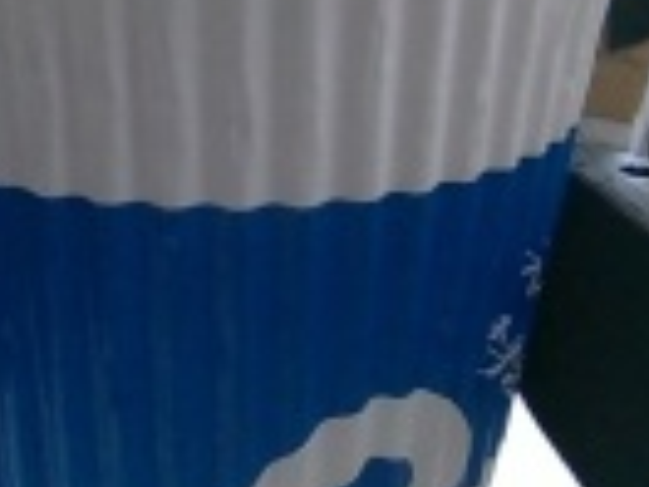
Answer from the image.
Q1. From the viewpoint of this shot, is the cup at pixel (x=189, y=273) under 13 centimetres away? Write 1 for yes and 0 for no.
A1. 1

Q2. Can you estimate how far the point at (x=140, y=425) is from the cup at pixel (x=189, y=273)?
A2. 1.2 centimetres

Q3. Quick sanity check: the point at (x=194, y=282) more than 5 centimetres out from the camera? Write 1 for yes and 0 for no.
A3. 1

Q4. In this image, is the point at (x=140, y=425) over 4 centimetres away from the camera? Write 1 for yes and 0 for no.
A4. 1

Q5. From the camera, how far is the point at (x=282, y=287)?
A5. 7.0 centimetres

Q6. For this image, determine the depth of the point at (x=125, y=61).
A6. 6.2 centimetres

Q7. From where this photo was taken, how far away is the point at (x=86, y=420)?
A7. 7.2 centimetres

